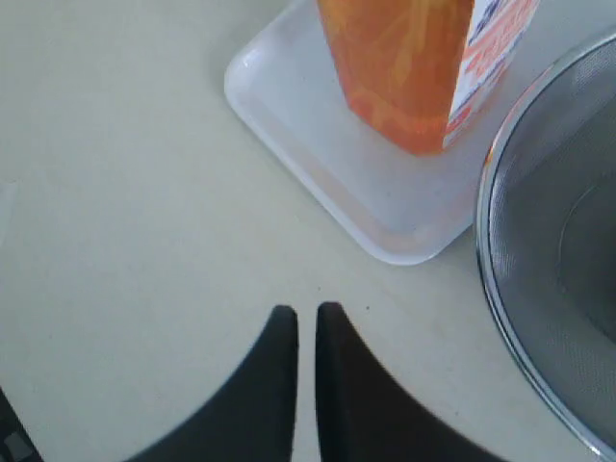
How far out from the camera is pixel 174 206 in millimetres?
333

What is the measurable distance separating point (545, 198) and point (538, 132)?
45mm

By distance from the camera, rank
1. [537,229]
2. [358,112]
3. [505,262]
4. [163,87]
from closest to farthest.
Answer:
[505,262] → [537,229] → [358,112] → [163,87]

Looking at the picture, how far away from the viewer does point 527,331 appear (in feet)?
0.71

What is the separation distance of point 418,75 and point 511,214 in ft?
0.32

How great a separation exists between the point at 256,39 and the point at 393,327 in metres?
0.22

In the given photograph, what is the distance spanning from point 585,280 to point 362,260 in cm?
12.0

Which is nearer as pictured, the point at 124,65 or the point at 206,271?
the point at 206,271

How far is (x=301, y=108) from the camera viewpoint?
322 millimetres

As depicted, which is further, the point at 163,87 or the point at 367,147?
the point at 163,87

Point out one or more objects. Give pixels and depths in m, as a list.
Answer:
- bottle (415, 67): 0.188 m

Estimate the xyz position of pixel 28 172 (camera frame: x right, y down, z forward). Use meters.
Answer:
(-0.213, -0.030, 0.367)

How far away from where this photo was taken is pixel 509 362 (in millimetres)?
263

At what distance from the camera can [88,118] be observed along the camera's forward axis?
36.6cm

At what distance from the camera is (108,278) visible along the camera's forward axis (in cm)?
33.2

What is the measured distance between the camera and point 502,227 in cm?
22.9

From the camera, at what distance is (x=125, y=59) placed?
37.1cm

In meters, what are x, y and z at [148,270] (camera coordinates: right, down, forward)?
(-0.108, 0.040, 0.326)
